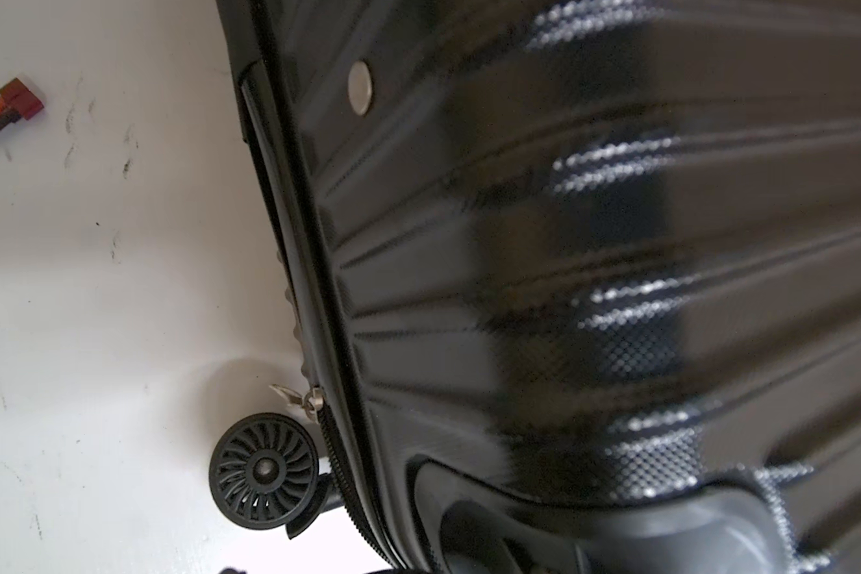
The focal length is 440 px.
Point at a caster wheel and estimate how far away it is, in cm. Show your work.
Pixel: (265, 461)
Edges: (209, 473), (318, 469)
Apparent size = sqrt((318 - 209)^2 + (473 - 469)^2) = 109 px
Physical size: about 5.4 cm
Depth = focal length * physical size / apparent size = 440 * 5.4 / 109 = 21.8 cm
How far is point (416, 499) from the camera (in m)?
0.141
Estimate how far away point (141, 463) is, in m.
0.225
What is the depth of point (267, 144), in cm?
17.3
